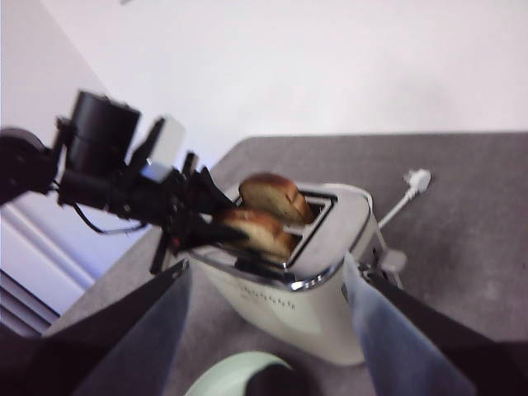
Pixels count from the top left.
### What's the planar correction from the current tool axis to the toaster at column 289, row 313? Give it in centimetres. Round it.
2 centimetres right; 21 centimetres down.

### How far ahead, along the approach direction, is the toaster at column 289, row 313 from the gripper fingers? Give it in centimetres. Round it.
Roughly 24 centimetres.

